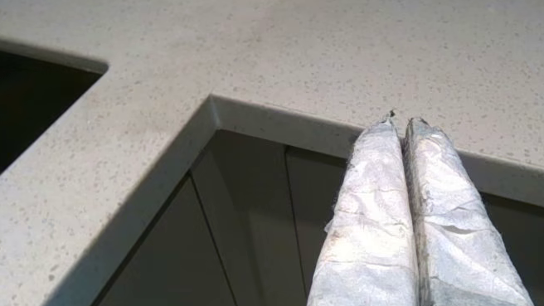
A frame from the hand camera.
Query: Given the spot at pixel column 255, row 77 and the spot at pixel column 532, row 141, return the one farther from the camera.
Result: The spot at pixel column 255, row 77
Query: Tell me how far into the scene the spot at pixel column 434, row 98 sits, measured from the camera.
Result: 42.2 centimetres
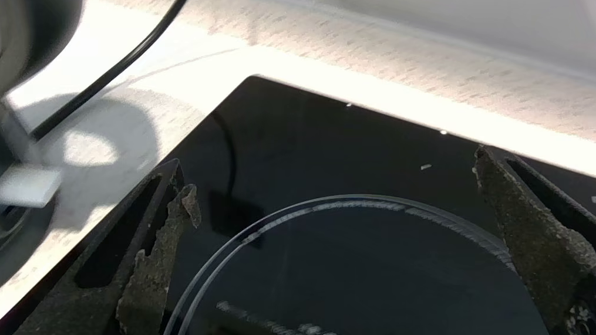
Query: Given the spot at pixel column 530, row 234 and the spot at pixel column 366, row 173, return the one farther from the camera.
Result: The spot at pixel column 366, row 173
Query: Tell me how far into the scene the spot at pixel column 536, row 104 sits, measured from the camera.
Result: 29.2 centimetres
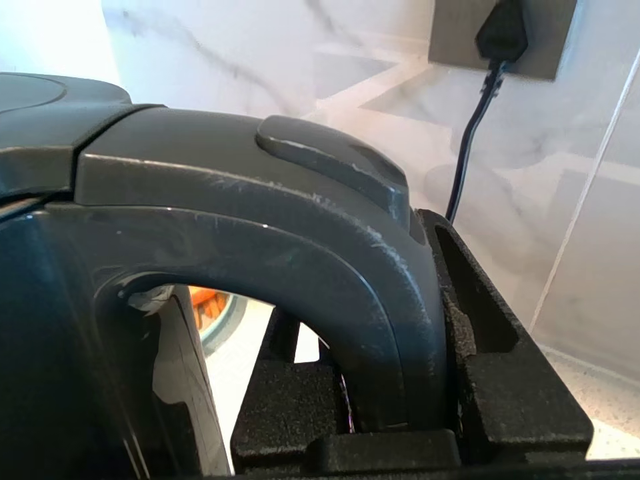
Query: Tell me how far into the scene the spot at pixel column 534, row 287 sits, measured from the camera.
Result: 35.9 centimetres
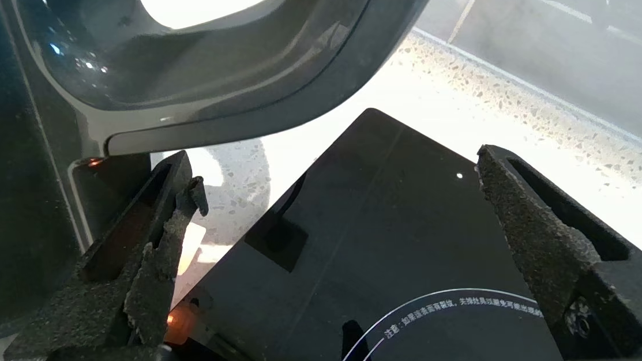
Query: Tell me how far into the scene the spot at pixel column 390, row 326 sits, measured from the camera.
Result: 16.1 centimetres
